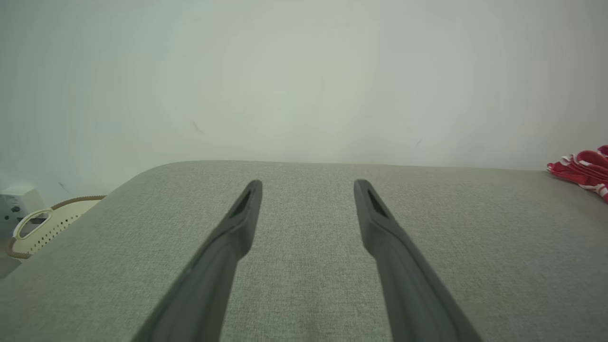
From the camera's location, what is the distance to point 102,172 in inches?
24.21

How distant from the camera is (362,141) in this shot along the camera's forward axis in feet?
1.922

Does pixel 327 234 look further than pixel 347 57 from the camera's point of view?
No

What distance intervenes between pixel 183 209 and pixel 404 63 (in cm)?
52.2

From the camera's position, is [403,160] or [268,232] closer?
[268,232]

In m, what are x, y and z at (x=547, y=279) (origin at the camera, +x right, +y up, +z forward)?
(0.232, -0.109, 0.203)

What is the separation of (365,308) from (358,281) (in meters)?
0.023

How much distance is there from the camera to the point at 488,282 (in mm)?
202

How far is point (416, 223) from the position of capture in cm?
27.1

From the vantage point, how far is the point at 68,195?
0.642 m

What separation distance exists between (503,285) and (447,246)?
0.178 ft

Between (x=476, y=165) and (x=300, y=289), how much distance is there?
64.4 centimetres

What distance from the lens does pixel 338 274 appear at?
0.209m

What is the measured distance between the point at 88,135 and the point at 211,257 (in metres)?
0.738

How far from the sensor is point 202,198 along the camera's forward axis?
31.6cm

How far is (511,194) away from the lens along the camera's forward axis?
343 mm

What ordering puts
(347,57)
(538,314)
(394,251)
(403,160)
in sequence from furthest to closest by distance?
(403,160)
(347,57)
(538,314)
(394,251)

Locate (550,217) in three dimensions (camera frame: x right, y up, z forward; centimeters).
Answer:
(32.7, -7.0, 28.7)

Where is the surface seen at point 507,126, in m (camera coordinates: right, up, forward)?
(0.526, 0.096, 0.575)

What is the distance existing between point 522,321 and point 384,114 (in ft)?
1.507

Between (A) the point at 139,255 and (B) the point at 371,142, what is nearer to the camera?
(A) the point at 139,255

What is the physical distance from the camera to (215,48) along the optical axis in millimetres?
500

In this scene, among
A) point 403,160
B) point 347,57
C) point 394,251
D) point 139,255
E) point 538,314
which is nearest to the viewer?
point 394,251
